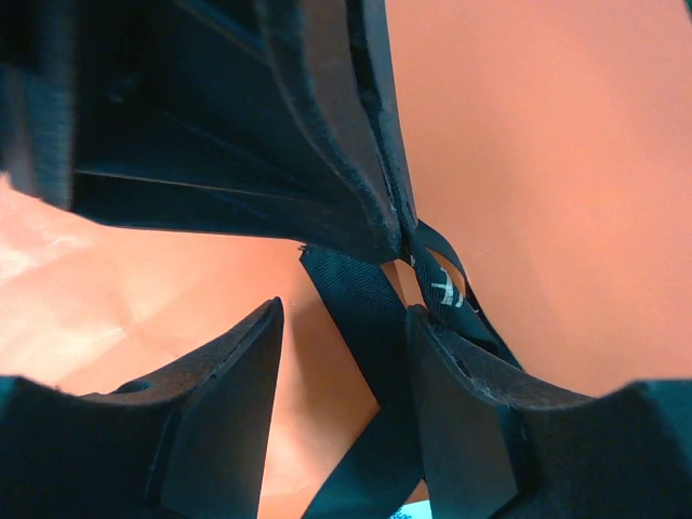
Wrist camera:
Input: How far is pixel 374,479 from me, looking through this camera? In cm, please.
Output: 14.8 centimetres
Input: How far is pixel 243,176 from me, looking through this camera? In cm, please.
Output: 8.0 centimetres
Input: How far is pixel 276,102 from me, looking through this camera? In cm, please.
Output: 6.4 centimetres
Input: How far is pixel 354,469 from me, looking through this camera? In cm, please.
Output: 15.0 centimetres
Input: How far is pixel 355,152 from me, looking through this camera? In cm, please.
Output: 6.8 centimetres
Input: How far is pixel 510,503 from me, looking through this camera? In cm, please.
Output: 6.2 centimetres
